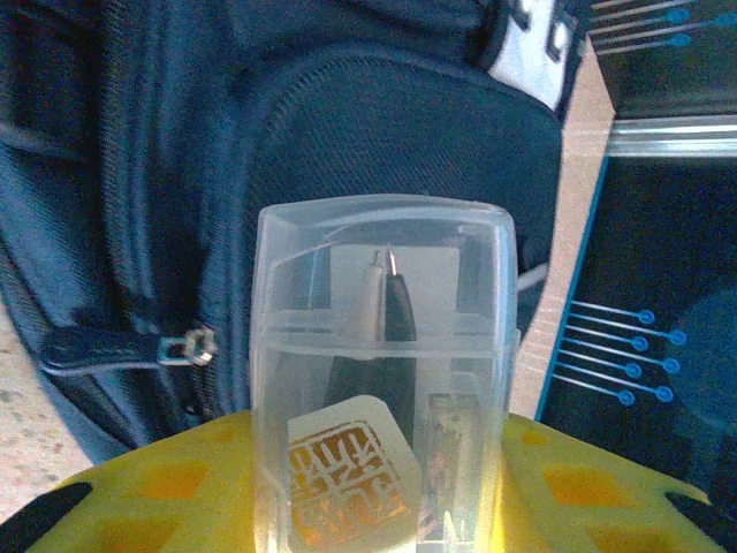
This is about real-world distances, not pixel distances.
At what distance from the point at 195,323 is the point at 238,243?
0.099 ft

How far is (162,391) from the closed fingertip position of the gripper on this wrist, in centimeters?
8.0

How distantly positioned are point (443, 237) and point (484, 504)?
0.157 feet

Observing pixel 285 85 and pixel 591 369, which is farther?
pixel 591 369

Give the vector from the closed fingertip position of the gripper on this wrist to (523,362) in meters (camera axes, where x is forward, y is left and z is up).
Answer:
(0.435, -0.182, -0.068)

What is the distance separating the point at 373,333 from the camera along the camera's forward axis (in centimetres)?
7.3

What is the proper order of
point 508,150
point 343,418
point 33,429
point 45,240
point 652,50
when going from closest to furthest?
point 343,418 < point 45,240 < point 33,429 < point 508,150 < point 652,50

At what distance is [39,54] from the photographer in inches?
4.18

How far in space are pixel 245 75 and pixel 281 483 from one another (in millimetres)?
107

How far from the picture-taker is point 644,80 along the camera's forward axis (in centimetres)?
55.4

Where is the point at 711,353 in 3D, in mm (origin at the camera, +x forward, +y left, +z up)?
(545, -421, -95)

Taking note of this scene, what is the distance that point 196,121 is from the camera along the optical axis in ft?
0.403

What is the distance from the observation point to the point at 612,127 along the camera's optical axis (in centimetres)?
65.3

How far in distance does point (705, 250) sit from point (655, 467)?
0.283 metres

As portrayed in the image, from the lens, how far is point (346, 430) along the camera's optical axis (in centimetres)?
7.2

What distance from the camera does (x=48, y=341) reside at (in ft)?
0.389

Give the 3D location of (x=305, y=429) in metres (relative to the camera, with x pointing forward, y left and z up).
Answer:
(0.072, 0.010, -0.025)

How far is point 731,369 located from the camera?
0.529m

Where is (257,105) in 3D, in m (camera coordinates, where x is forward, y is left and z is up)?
(0.121, 0.030, 0.046)

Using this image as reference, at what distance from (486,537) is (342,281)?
0.177ft

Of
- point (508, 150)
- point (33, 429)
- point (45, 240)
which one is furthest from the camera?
point (508, 150)

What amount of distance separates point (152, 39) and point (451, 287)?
0.099 meters

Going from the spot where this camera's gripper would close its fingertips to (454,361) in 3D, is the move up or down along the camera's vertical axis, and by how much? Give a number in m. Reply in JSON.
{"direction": "up", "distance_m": 0.020}

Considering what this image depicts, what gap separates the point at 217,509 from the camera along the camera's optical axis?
2.56 inches

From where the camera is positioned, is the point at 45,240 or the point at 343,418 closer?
the point at 343,418

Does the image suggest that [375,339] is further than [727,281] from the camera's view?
No

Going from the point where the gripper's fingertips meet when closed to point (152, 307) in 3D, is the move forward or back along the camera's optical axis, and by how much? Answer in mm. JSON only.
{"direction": "forward", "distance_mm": 35}
